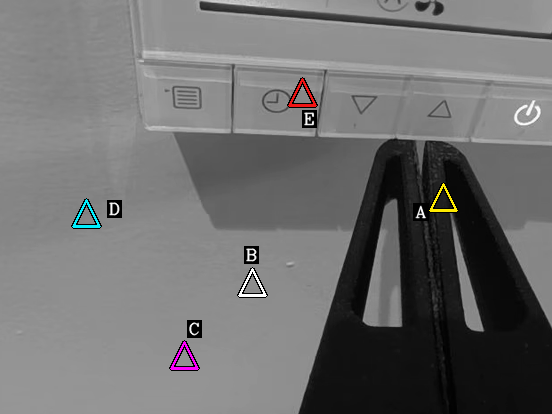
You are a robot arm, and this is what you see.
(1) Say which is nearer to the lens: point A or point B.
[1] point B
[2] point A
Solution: 2
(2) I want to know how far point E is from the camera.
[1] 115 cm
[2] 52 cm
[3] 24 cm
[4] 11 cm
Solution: 4
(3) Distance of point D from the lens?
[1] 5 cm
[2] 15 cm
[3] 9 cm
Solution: 2
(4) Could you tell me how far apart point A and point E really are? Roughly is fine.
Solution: 3 cm
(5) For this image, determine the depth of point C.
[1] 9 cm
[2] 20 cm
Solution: 2
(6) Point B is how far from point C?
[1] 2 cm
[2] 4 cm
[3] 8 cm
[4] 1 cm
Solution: 2
